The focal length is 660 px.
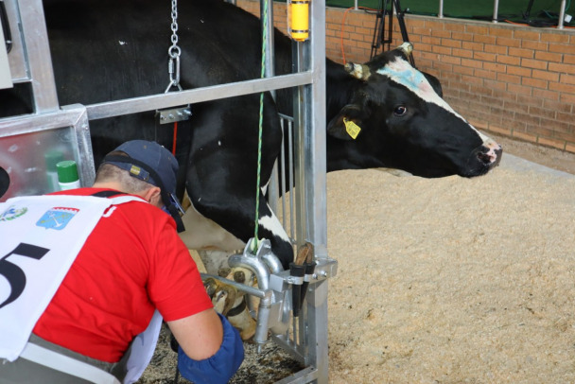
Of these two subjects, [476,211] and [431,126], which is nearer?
[431,126]

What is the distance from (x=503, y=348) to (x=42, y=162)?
256 centimetres

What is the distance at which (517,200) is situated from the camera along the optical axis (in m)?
5.32

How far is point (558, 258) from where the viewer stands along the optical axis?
4.36 metres

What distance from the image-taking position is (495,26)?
676cm

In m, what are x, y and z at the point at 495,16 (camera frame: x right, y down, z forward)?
(2.14, -1.81, 6.80)

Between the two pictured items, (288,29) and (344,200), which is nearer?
(288,29)

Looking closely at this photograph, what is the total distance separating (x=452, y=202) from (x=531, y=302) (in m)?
1.59

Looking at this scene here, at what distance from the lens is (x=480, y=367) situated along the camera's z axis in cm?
331

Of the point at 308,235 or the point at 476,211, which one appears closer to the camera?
the point at 308,235

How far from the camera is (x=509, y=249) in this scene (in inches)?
179

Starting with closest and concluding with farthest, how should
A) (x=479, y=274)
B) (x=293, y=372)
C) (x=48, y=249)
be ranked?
(x=48, y=249) → (x=293, y=372) → (x=479, y=274)

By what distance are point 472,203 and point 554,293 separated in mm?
1456

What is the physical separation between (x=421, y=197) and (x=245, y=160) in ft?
9.37

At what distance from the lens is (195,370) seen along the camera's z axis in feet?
6.26

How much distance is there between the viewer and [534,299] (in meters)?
3.91

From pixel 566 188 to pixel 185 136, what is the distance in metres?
3.82

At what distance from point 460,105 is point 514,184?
1994mm

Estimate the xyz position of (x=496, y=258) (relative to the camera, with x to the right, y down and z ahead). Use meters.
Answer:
(1.40, 0.45, 4.42)

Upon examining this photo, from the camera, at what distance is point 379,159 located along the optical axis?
3.74 metres

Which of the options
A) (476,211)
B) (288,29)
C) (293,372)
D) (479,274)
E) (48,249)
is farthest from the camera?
(476,211)

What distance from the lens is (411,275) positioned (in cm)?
424

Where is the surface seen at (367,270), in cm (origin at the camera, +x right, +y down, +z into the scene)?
(52, 51, 433)
